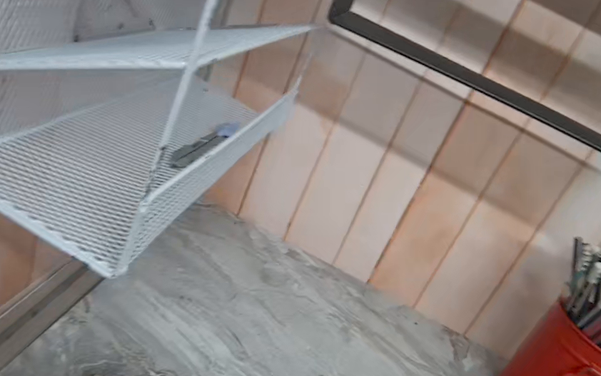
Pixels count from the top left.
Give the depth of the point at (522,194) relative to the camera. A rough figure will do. 55 centimetres
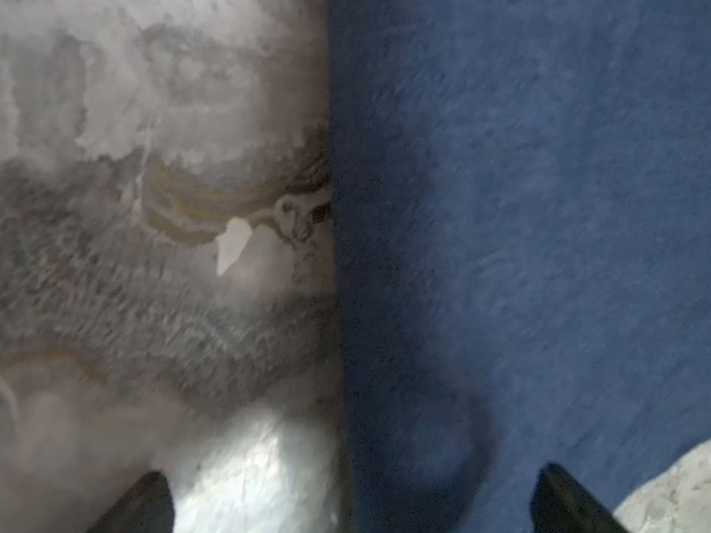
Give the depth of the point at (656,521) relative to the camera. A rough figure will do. 24 centimetres
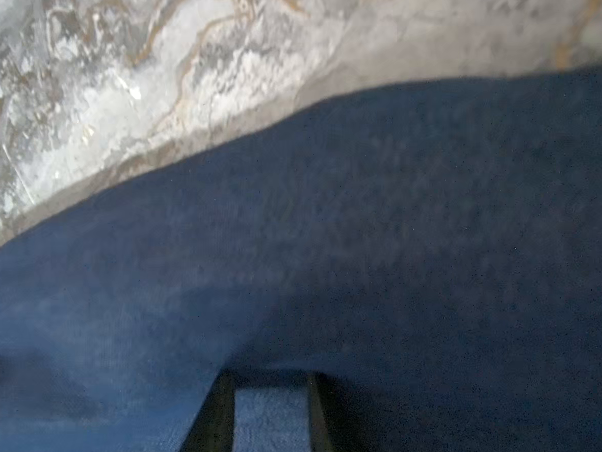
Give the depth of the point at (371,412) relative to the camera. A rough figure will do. 9 centimetres
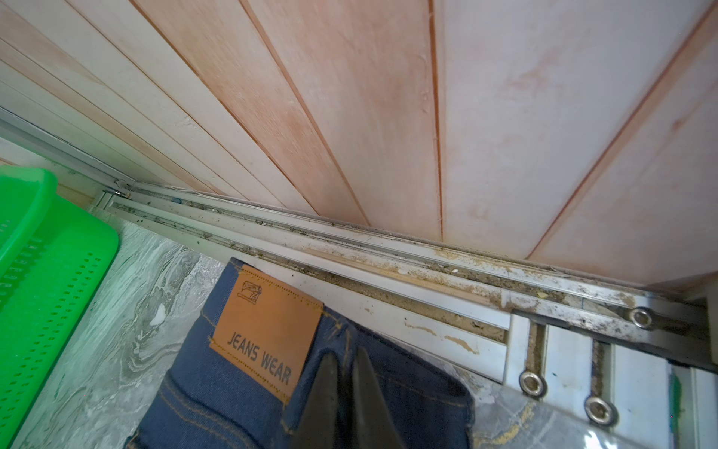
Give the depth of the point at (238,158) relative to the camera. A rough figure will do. 24 centimetres
